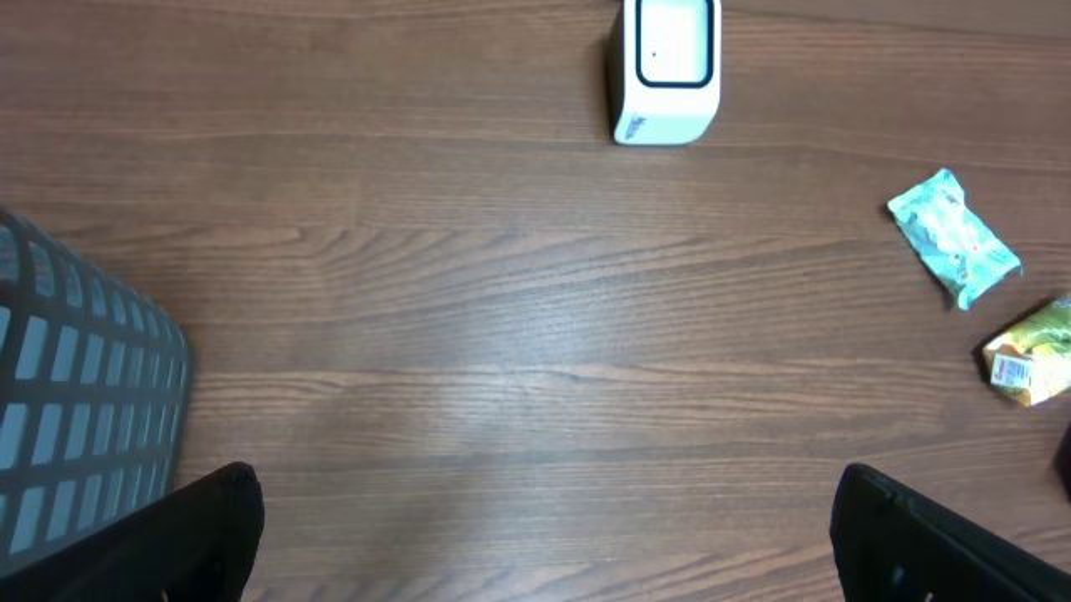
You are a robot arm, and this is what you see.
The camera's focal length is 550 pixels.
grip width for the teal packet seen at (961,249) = 68 mm
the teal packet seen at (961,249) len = 120 mm
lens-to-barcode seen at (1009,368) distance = 513 mm
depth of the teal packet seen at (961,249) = 531 mm
